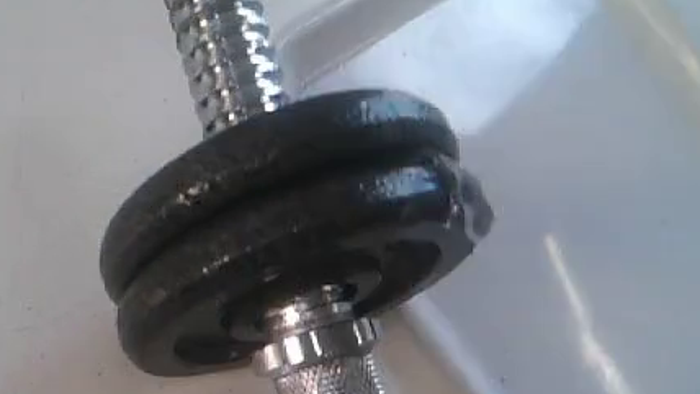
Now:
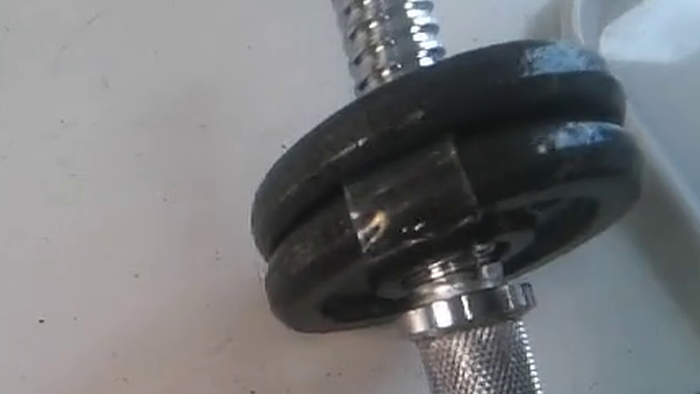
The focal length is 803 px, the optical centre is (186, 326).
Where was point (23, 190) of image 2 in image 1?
out of view
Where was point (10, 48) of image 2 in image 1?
out of view
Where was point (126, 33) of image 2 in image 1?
out of view
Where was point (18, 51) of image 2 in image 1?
out of view
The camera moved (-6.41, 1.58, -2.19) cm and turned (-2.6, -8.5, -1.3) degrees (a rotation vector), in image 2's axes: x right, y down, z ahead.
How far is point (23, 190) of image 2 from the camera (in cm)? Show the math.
In image 1: out of view, so can't triangulate
Estimated depth ~ 23.5 cm
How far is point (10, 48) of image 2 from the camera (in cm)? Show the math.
In image 1: out of view, so can't triangulate
Estimated depth ~ 24.4 cm
